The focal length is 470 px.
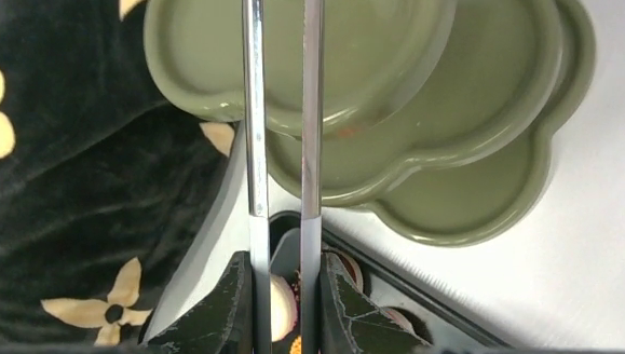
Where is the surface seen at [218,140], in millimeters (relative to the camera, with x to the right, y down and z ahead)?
(-106, -40, 524)

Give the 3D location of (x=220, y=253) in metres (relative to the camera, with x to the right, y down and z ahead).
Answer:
(-0.109, 0.091, 0.546)

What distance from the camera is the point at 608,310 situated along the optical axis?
349 millimetres

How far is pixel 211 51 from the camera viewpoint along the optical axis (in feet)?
0.877

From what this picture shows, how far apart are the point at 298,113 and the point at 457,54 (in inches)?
5.43

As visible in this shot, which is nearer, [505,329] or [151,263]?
[505,329]

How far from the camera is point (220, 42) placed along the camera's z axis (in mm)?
265

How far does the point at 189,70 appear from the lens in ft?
0.886

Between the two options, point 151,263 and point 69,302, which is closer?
point 69,302

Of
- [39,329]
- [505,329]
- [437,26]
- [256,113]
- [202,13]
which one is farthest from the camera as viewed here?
[39,329]

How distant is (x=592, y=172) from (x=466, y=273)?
0.414 ft

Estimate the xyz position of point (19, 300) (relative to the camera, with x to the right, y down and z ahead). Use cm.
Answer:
(-29.3, 12.3, 44.5)

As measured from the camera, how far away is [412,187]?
43.5 centimetres

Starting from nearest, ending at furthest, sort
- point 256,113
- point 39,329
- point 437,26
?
point 256,113, point 437,26, point 39,329

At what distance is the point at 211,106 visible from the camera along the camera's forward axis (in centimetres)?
25.0

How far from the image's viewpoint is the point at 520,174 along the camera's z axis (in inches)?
15.40

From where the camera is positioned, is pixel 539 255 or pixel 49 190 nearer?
pixel 539 255

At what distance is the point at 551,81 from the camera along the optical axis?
28.2cm

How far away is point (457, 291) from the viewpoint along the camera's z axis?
40.5cm

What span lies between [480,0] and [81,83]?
13.71 inches

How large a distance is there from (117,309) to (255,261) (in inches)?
17.98

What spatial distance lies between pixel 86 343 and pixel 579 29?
559mm

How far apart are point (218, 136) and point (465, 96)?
0.991 ft
